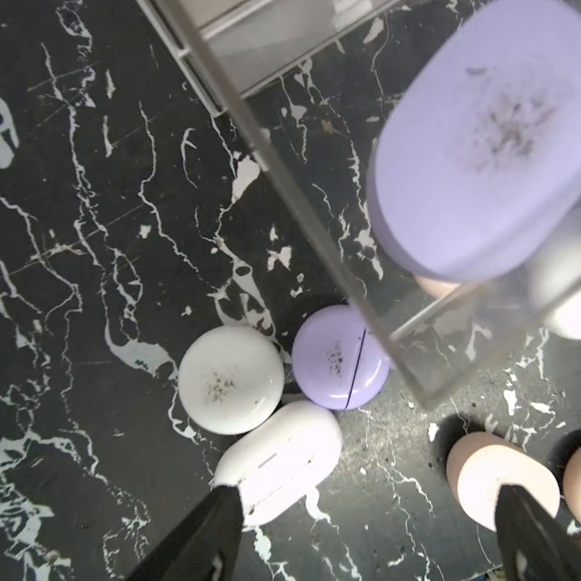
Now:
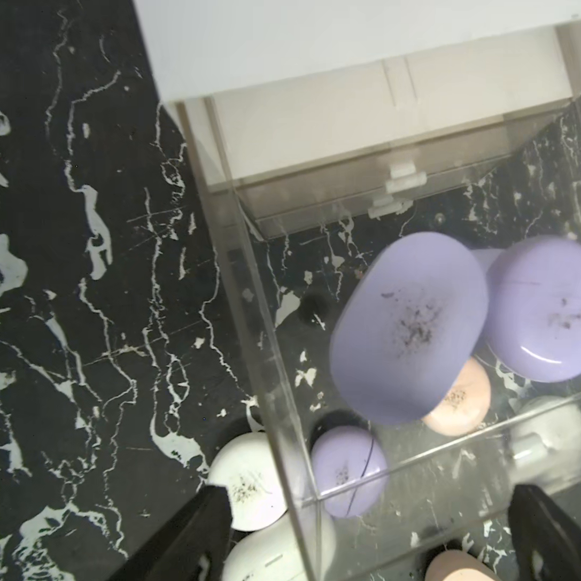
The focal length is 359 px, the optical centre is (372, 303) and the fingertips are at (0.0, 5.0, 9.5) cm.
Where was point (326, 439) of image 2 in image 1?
[312, 322]
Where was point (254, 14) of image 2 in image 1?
out of view
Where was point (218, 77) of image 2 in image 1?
out of view
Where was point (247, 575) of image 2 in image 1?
[239, 479]
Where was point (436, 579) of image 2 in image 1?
[459, 461]
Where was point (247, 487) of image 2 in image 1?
[223, 383]
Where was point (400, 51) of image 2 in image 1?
out of view
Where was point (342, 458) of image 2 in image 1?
[332, 338]
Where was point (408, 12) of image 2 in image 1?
out of view
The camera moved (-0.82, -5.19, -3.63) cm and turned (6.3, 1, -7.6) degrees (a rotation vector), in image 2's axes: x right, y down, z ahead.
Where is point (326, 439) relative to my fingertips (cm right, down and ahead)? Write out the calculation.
In image 1: (312, 322)
Lens distortion: small, but non-square pixels can throw off triangulation
Depth by eye ≈ 21.5 cm
Right of the camera ≈ -2.8 cm
Down from the camera ≈ 7.7 cm
From the fingertips = (right, down, depth) - fingertips = (-2.8, 7.7, 21.5) - (0.0, 5.0, 9.5) = (-2.8, 2.7, 12.0) cm
Would closing now pinch that exact spot? no
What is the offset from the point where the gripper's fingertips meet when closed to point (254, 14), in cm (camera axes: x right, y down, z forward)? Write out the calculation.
In image 1: out of view, so can't triangulate
Depth by eye ≈ 8.8 cm
Right of the camera ≈ -2.9 cm
Down from the camera ≈ -6.6 cm
From the fingertips = (right, down, depth) - fingertips = (-2.9, -6.6, 8.8) - (0.0, 5.0, 9.5) = (-2.9, -11.6, -0.7) cm
Would closing now pinch that exact spot? no
